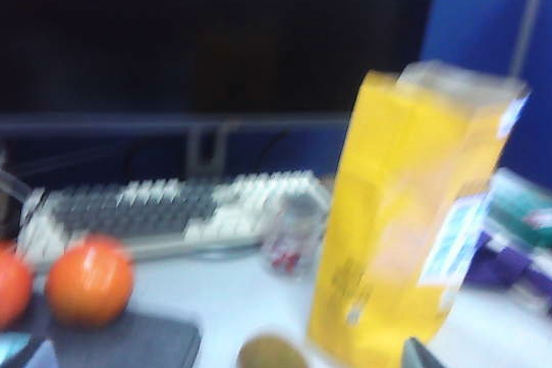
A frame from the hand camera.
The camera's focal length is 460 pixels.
Question: can u tell if the bag at (409, 219) is left or right of gripper
Answer: right

Question: how far is the kiwifruit at (272, 367) off the gripper centerline, left or right? [cm]
Answer: right 0.9

Question: In this wrist-cam shot, should you move up or down to point straight at the kiwifruit at (272, 367)?
Answer: down

